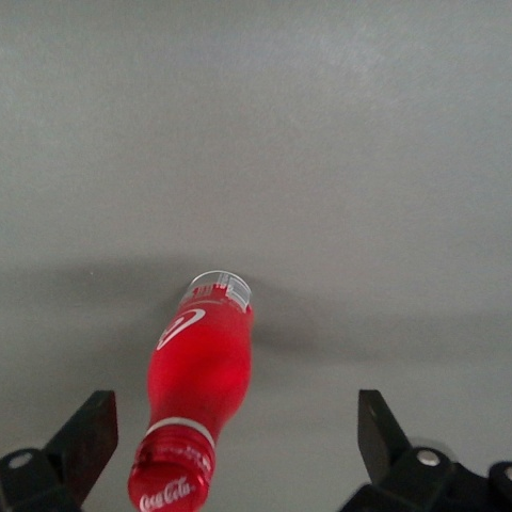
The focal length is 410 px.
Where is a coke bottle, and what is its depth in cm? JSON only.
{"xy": [201, 363], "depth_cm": 17.6}
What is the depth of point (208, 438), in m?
0.142
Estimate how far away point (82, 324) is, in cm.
31.1
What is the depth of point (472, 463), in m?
0.344
